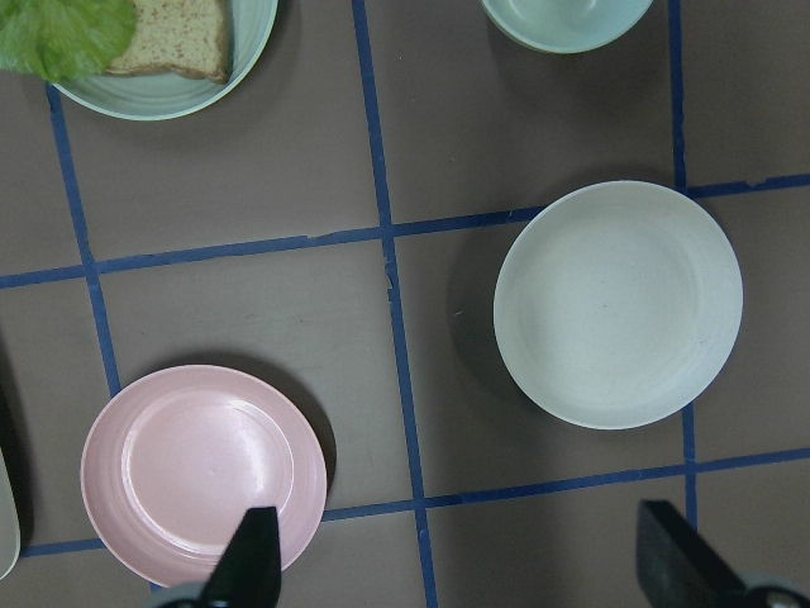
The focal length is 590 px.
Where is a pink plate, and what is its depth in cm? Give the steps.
Location: (198, 443)
Edge pixels: (82, 491), (322, 453)
Apparent span = sqrt((322 - 82)**2 + (491 - 453)**2) = 243 px
Actual span ~ 19.9 cm
Depth = focal length * actual span / apparent span = 590 * 19.9 / 243 = 48.3 cm
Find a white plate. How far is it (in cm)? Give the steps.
Location: (620, 288)
Edge pixels: (494, 305), (742, 305)
Apparent span = 742 - 494 = 248 px
Actual span ~ 20.1 cm
Depth = focal length * actual span / apparent span = 590 * 20.1 / 248 = 47.8 cm
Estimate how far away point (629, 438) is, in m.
0.517
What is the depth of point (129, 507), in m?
0.502
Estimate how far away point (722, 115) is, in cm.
47.3
